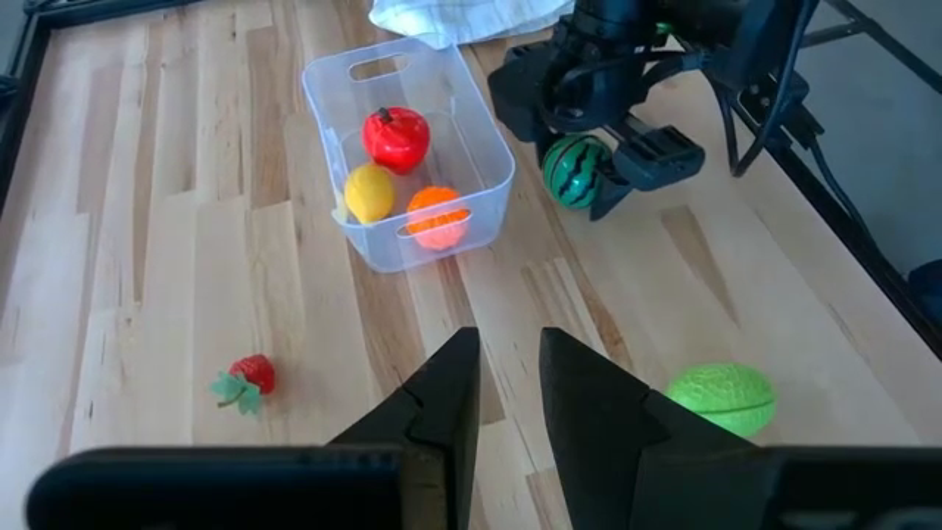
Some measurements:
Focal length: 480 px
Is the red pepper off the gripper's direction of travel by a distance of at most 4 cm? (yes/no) No
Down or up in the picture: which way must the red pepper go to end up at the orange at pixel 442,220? Down
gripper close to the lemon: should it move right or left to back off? Right
